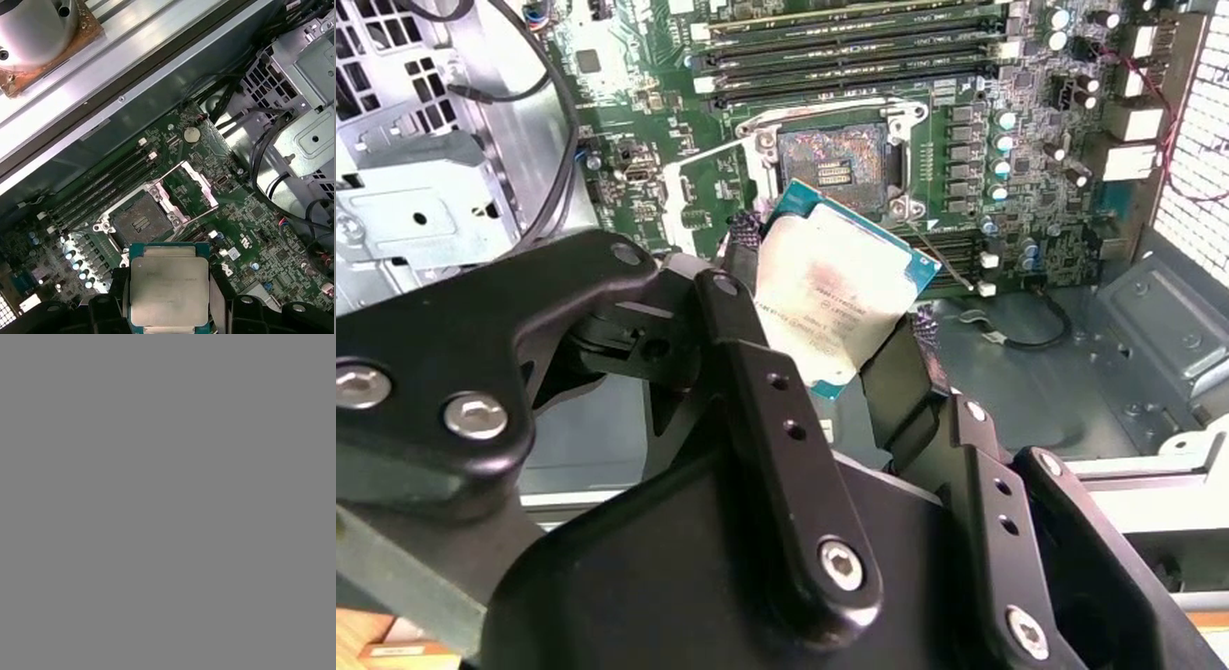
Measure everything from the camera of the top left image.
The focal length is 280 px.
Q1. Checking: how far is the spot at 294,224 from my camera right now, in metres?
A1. 0.353

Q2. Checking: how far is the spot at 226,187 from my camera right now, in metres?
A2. 0.341

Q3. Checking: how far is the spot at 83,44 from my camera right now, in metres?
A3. 0.357

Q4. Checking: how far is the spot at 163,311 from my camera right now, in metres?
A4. 0.149

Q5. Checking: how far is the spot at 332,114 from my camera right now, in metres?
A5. 0.267

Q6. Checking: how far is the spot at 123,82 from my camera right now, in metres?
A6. 0.192

